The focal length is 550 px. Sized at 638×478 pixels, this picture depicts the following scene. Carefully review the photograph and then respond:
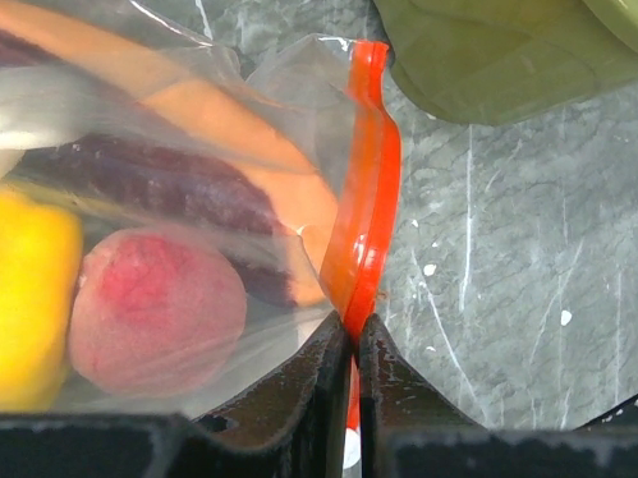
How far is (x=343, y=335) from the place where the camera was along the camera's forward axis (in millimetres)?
123

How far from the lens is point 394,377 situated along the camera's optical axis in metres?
0.095

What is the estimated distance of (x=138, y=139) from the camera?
26.5 centimetres

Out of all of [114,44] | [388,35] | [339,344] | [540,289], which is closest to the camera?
[339,344]

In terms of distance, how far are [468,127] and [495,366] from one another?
0.150m

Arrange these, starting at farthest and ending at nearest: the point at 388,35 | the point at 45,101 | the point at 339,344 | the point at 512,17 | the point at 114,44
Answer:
the point at 388,35 > the point at 114,44 > the point at 45,101 > the point at 512,17 > the point at 339,344

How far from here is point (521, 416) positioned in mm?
333

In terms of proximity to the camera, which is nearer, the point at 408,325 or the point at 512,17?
the point at 512,17

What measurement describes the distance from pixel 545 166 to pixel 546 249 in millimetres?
56

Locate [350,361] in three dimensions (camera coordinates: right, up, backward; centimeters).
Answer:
(0.7, -2.7, -12.3)

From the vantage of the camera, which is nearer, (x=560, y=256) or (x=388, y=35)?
(x=388, y=35)

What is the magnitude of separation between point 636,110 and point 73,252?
378mm

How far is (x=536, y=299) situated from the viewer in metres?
0.344

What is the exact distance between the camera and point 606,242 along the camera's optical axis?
366mm

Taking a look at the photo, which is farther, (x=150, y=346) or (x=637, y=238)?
(x=637, y=238)

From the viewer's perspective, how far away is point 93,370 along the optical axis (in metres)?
0.230

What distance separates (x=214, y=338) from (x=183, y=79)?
0.133 m

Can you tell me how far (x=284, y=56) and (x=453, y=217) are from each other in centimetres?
13.4

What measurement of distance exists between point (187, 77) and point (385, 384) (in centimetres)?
23.5

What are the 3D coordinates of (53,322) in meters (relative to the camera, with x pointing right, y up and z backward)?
(-0.101, -0.032, -0.221)

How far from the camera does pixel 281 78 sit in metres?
0.300

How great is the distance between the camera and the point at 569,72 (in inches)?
8.67

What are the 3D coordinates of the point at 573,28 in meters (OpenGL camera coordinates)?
(0.092, 0.076, -0.192)
